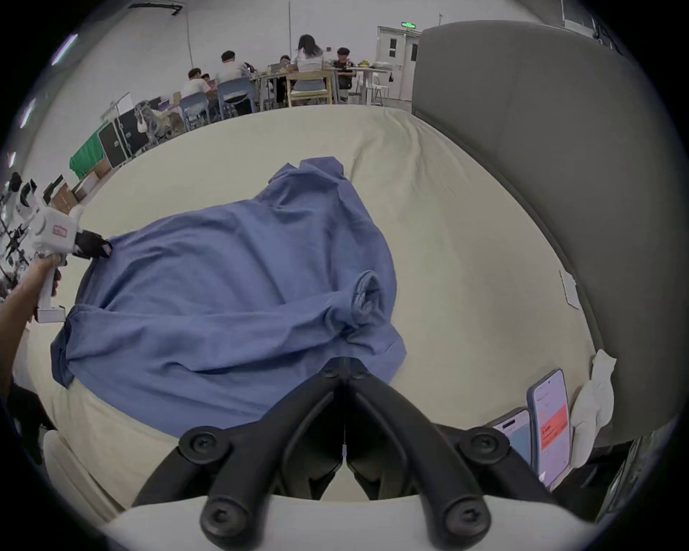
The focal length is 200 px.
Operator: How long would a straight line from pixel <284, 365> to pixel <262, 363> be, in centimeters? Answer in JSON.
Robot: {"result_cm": 2.3}
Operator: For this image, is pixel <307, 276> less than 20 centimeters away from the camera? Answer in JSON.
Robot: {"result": false}
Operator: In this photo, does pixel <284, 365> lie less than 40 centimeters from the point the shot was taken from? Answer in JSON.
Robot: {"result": true}
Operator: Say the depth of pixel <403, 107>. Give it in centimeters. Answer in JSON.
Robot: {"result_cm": 331.0}
